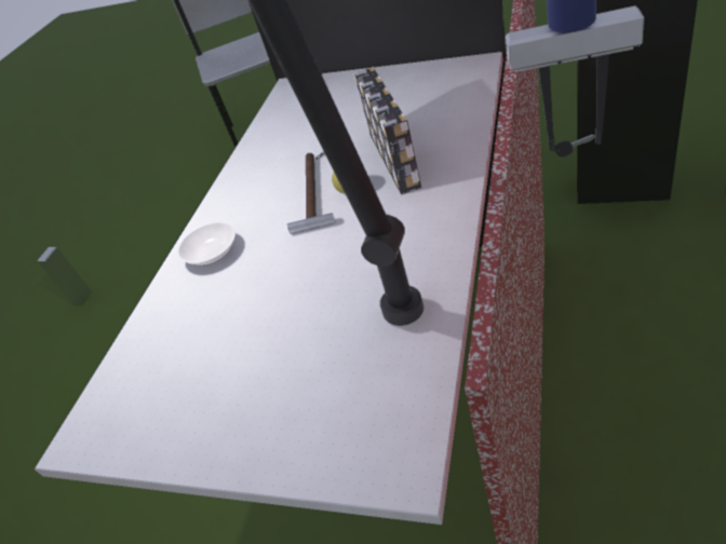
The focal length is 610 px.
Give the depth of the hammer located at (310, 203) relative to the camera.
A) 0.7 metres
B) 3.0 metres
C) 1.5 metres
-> C
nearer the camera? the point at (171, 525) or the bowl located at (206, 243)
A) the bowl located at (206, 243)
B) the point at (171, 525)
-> A
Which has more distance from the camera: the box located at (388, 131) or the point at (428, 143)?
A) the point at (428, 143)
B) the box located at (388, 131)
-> A
